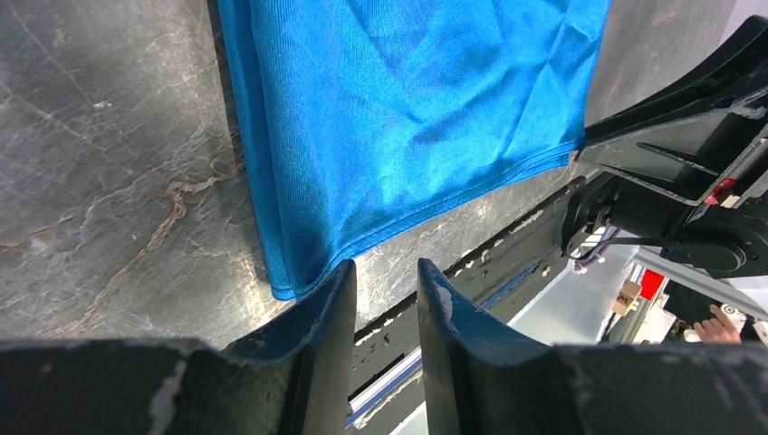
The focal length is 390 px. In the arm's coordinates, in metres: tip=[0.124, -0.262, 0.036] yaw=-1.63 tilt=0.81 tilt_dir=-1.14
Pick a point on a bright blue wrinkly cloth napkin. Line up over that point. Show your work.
Bright blue wrinkly cloth napkin: at (411, 99)
Spot straight below the gripper: (344, 240)
Offset right in the image ≈ 0.039 m
Offset up in the image ≈ 0.052 m
Image right, in the arm's axes = (cos(yaw), sin(yaw)) = (cos(-1.63), sin(-1.63)) = (-0.059, -0.998)
Image up, in the arm's axes = (-sin(yaw), cos(yaw)) = (0.998, -0.059)
Move = offset right · image right + offset up · image up = 0.039 · (-0.059, -0.998) + 0.052 · (0.998, -0.059) = (0.050, -0.042) m
Goal = tip + move = (0.124, -0.262) + (0.050, -0.042) = (0.174, -0.304) m
Distance to move = √(0.050² + (-0.042)²) = 0.065 m
Lined up already (within 0.02 m)? 0.065 ≥ 0.02, so no
